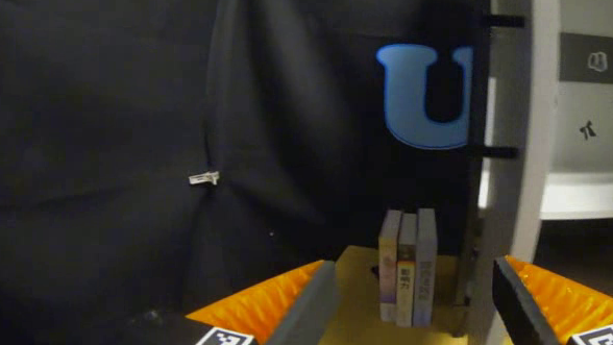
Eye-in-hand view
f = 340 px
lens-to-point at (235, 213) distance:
0.975 m
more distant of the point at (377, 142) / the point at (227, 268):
The point at (227, 268)
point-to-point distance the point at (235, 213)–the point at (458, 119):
0.695 m
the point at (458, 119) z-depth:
0.775 m
